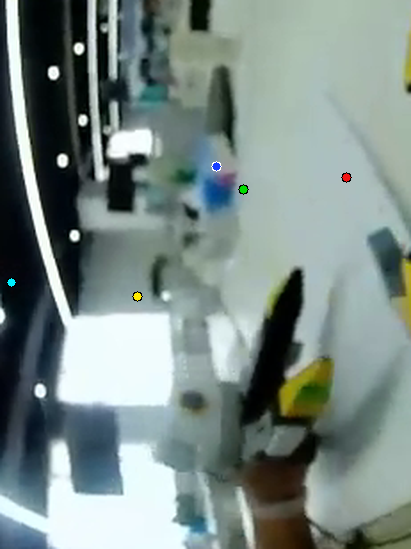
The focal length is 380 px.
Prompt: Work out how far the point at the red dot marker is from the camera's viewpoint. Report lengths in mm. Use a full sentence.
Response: The photo places the point at the red dot marker at a depth of 271 mm.

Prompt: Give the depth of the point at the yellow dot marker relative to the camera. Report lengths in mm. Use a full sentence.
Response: Measured from the camera, the point at the yellow dot marker is 5856 mm away.

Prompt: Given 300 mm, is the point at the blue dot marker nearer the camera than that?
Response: no

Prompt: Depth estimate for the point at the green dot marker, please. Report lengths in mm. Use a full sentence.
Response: Judging by eye, the point at the green dot marker is 660 mm from the camera.

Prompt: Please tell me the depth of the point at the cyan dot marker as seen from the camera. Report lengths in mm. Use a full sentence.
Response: The estimated depth of the point at the cyan dot marker from the camera is 4205 mm.

